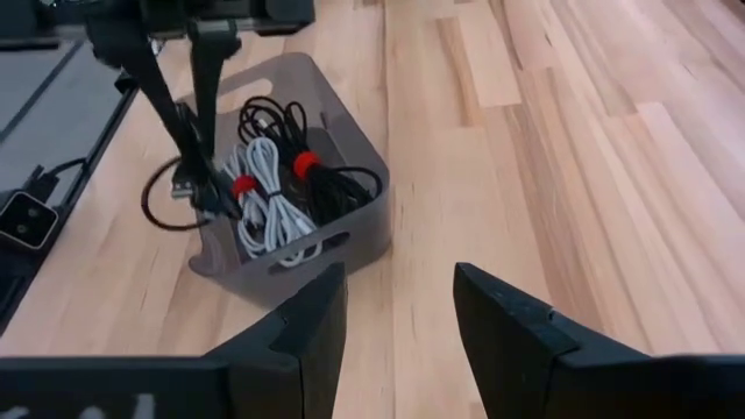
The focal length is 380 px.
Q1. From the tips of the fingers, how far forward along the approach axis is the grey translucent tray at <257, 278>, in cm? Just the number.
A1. 12

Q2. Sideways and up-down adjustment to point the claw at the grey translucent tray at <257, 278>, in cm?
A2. 8 to the left, 7 down

